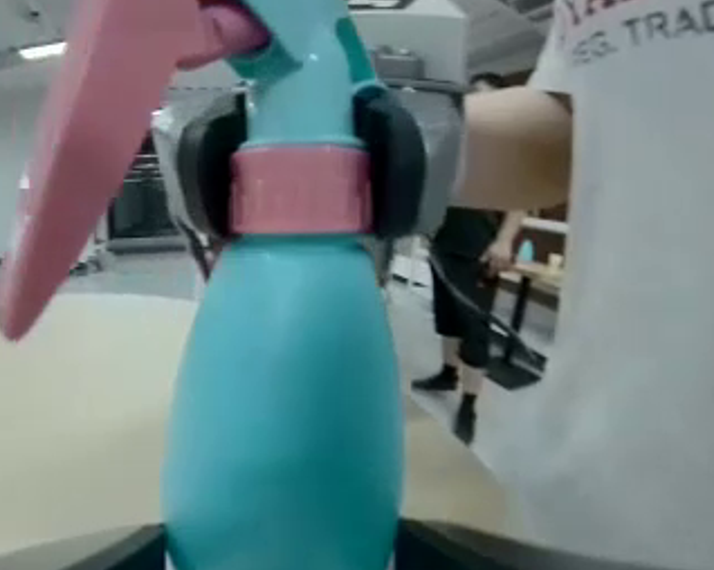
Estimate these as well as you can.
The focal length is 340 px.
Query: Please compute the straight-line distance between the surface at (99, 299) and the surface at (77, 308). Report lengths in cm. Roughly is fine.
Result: 5 centimeters
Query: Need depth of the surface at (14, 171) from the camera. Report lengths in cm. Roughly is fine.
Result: 328 centimeters
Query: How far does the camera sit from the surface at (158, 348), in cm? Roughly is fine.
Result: 35 centimeters
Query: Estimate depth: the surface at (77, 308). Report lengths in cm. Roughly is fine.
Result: 41 centimeters
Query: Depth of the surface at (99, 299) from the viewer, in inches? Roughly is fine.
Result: 18 inches
